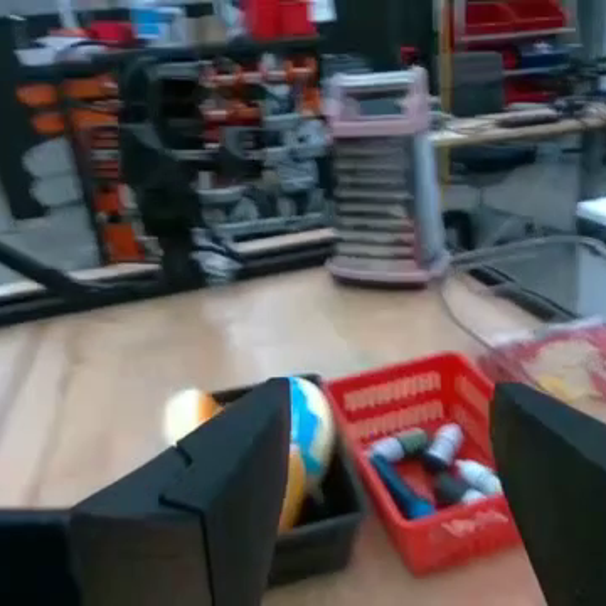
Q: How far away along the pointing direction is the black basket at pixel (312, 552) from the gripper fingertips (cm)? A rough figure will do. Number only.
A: 13
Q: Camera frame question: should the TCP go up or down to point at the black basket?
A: down
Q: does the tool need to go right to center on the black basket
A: No.
